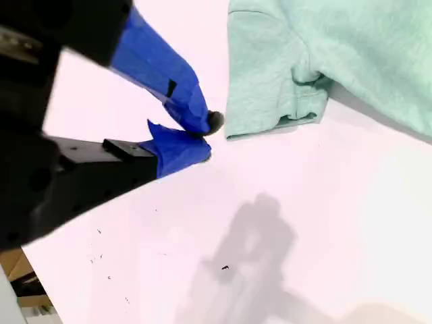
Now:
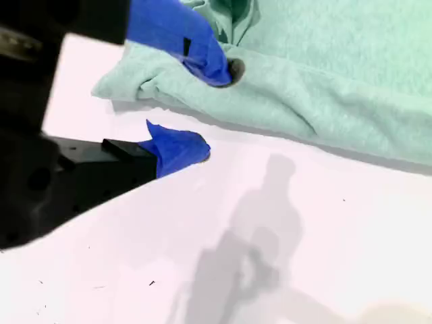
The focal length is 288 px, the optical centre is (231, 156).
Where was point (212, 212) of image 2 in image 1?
[329, 213]
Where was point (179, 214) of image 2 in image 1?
[281, 203]
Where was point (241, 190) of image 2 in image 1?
[378, 195]
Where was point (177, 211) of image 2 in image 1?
[278, 200]
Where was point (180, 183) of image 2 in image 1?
[285, 168]
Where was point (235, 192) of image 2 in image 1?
[368, 195]
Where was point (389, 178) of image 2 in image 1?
out of view
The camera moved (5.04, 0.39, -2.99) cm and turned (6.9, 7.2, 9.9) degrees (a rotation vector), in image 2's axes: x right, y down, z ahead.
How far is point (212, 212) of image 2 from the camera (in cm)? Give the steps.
Match in image 1: (329, 213)
Lens distortion: too large to triangulate
Estimated depth ~ 18.3 cm
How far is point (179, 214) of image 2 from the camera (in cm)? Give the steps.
Match in image 1: (281, 203)
Lens distortion: too large to triangulate
Estimated depth ~ 19.8 cm
